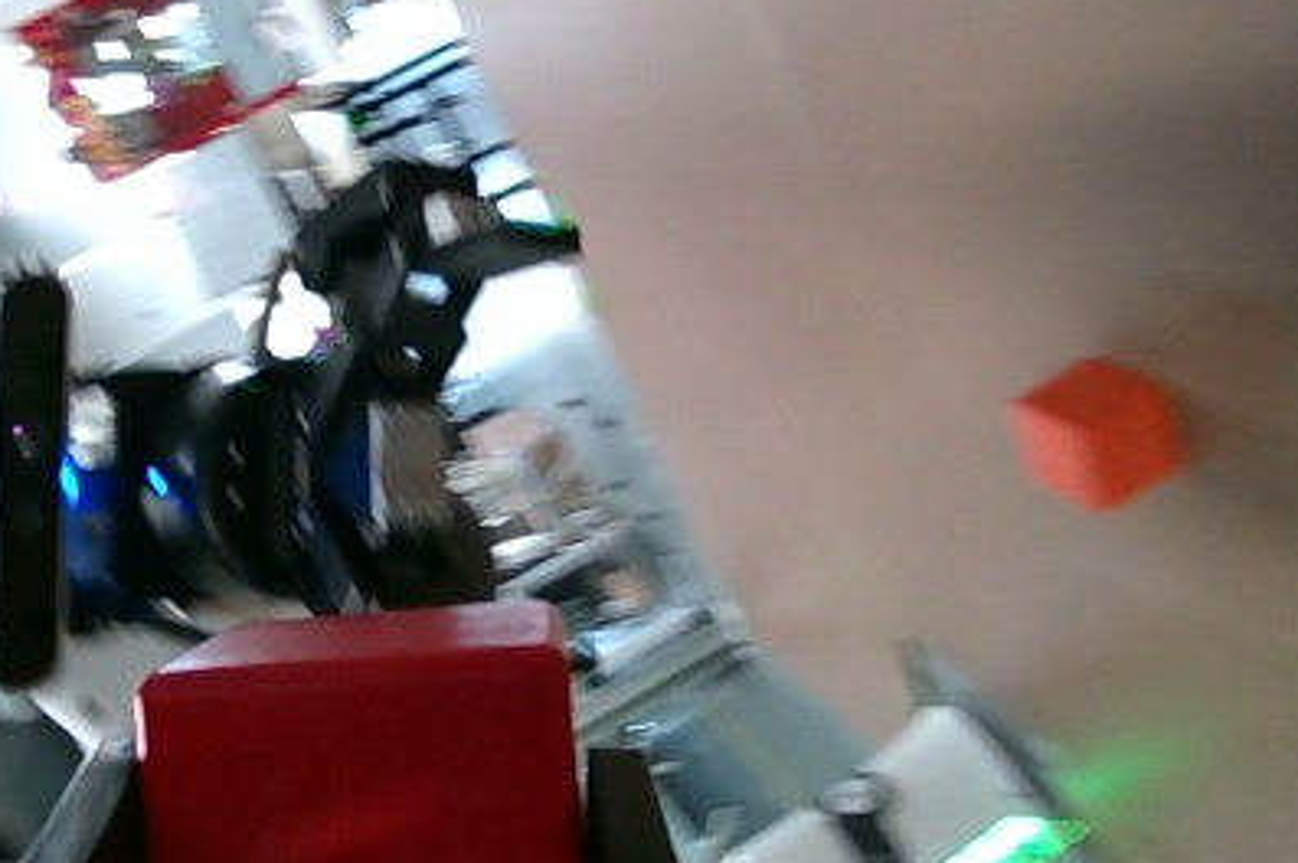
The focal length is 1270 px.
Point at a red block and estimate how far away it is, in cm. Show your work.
Pixel: (1100, 436)
Endpoints: (1030, 474), (1169, 393)
Apparent size = sqrt((1169 - 1030)^2 + (474 - 393)^2) = 161 px
True size: about 7.3 cm
Distance from the camera = focal length * true size / apparent size = 1270 * 7.3 / 161 = 57.6 cm
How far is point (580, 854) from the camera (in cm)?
14.2
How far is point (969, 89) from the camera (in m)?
0.610
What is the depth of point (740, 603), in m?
1.620
